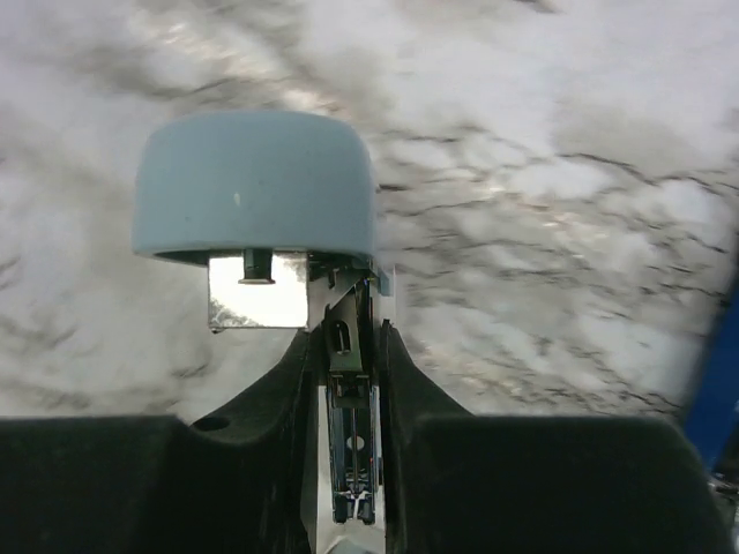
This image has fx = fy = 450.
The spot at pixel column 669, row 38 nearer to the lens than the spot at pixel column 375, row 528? Yes.
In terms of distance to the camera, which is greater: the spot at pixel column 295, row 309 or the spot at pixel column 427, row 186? The spot at pixel column 427, row 186.
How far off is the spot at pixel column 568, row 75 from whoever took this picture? 15.1 centimetres.
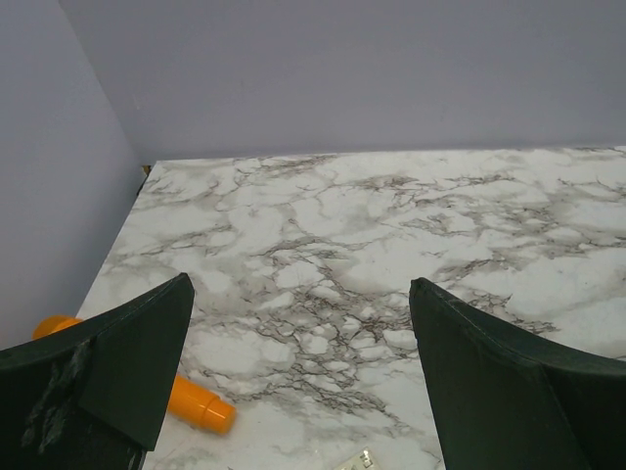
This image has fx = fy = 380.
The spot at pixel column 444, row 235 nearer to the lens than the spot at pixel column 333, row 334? No.
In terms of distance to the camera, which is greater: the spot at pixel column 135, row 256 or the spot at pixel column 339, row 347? The spot at pixel column 135, row 256.
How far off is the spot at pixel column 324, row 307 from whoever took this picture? 44.2 centimetres.
